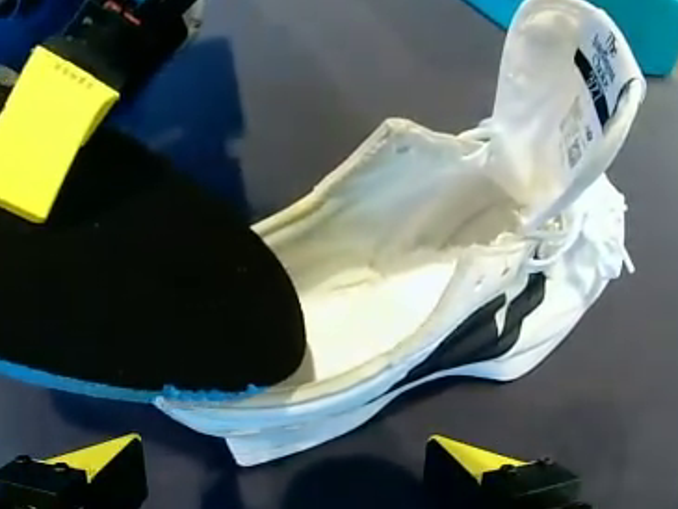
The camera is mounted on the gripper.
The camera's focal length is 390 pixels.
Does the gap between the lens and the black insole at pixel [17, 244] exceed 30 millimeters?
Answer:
yes
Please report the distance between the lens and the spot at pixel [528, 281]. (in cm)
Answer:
That's 16.0 centimeters.
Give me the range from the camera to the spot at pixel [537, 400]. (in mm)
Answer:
Roughly 196 millimeters.
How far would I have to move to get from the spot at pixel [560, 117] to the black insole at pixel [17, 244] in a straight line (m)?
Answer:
It's about 0.172 meters.
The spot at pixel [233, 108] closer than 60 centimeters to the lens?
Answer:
yes
